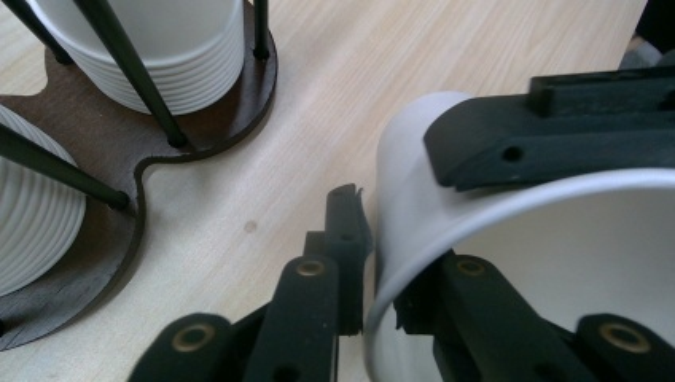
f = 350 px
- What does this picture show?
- A black robotic gripper is at the rim of a white cylindrical object on a pale table, with a dark brown holder and ribbed white containers nearby.
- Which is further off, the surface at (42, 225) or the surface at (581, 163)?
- The surface at (42, 225).
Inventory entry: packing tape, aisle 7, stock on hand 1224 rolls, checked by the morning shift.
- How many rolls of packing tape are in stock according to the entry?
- The entry lists 1224 rolls of packing tape.
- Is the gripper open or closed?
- Partly open
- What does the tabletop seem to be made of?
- It seems to be made of light-coloured wood or a wood-look laminate.
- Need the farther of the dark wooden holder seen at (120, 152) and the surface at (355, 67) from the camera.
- The surface at (355, 67).
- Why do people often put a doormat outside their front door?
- It lets people wipe dirt and water off their shoes before going inside.
